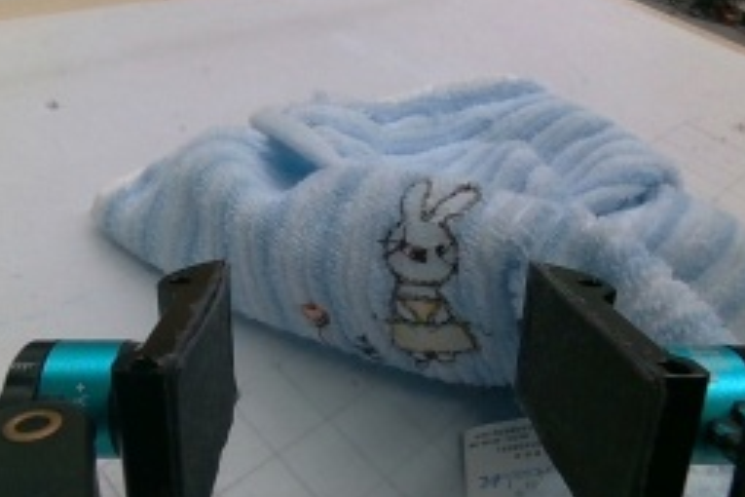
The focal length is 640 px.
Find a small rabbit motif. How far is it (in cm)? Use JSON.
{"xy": [430, 331], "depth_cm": 17.7}
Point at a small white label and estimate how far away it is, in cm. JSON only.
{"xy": [506, 460], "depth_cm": 18.0}
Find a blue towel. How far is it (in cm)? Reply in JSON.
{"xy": [378, 209], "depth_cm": 17.4}
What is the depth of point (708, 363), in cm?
7.8
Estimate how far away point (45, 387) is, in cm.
7.7
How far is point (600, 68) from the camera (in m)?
0.44
